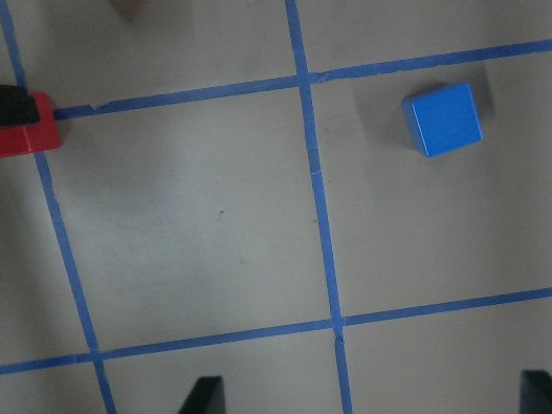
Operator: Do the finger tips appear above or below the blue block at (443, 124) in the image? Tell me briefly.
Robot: In the image, the finger tips are below the blue block at (443, 124).
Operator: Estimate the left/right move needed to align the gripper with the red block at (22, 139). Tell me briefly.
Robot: For the red block at (22, 139): 26.2 cm to the left.
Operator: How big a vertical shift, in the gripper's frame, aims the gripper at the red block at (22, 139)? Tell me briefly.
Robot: Roughly 9.2 cm up.
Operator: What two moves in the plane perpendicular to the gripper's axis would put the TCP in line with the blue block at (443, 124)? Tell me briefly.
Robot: You'd move 7.8 cm to the right and 10.5 cm up.
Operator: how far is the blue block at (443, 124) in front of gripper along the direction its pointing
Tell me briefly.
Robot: I'd say 24.9 cm.
